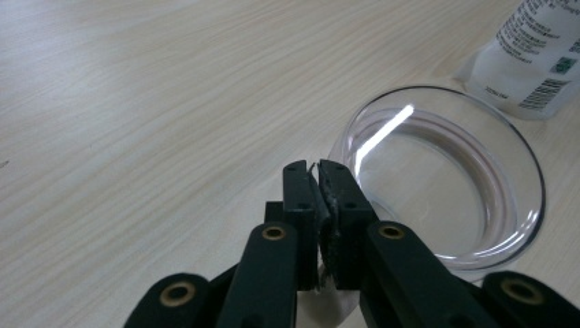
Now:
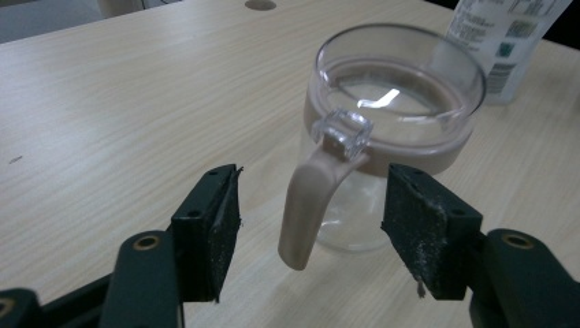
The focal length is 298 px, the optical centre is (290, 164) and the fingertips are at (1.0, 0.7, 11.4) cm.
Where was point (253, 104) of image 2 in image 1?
[262, 104]
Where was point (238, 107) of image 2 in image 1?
[245, 107]
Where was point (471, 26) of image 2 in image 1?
[530, 34]
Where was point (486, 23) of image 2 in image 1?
[550, 34]
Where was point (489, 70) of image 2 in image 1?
[536, 86]
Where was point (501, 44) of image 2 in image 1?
[560, 59]
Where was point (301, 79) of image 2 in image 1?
[319, 71]
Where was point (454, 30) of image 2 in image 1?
[508, 33]
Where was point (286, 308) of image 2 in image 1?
out of view
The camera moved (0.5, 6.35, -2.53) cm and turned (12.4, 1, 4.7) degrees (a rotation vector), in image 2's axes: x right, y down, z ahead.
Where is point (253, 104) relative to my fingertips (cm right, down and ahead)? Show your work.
In image 1: (262, 104)
Lens distortion: small
Corrected for the turn = (262, 104) rotated by (-12.4, -1, -4.7) degrees = (255, 172)
Parallax in y = 172 - 104 = 68 px
Pixels from centre = 172 - 164 = 8 px
Depth = (focal length * move down - pixels from centre * move ahead) / parallax = (298 * 6.35 - 8 * (-2.53)) / 68 = (1892.3 - (-20.24)) / 68 = 1912.54 / 68 = 28.1 cm
Right of the camera = (x - centre x) * depth / focal length = (253 - 290) * 28.1 / 298 = -3.5 cm
Down from the camera = (y - centre y) * depth / focal length = (104 - 164) * 28.1 / 298 = -5.7 cm
From the fingertips = (right, down, depth) - fingertips = (-3.5, -5.7, 28.1) - (1.0, 0.7, 11.4) = (-4.5, -6.4, 16.7) cm
Would closing now pinch that exact spot? no
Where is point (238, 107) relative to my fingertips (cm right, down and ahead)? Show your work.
In image 1: (245, 107)
Lens distortion: small
Corrected for the turn = (245, 107) rotated by (-12.4, -1, -4.7) degrees = (239, 176)
Parallax in y = 176 - 107 = 69 px
Pixels from centre = 176 - 164 = 12 px
Depth = (focal length * move down - pixels from centre * move ahead) / parallax = (298 * 6.35 - 12 * (-2.53)) / 69 = (1892.3 - (-30.36)) / 69 = 1922.66 / 69 = 27.9 cm
Right of the camera = (x - centre x) * depth / focal length = (238 - 290) * 27.9 / 298 = -4.9 cm
Down from the camera = (y - centre y) * depth / focal length = (107 - 164) * 27.9 / 298 = -5.3 cm
From the fingertips = (right, down, depth) - fingertips = (-4.9, -5.3, 27.9) - (1.0, 0.7, 11.4) = (-5.9, -6.0, 16.5) cm
Would closing now pinch that exact spot? no
